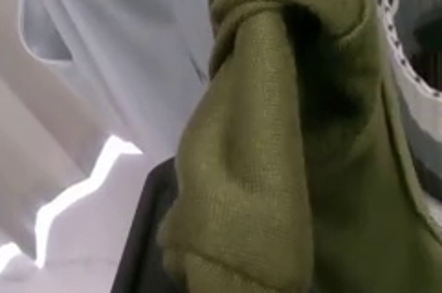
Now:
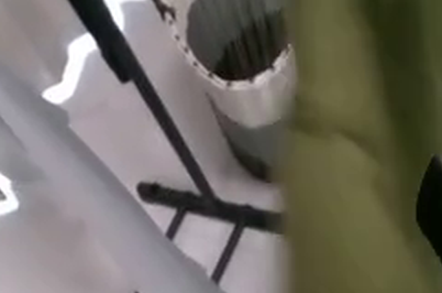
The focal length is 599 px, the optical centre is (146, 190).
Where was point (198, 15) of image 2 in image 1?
[412, 3]
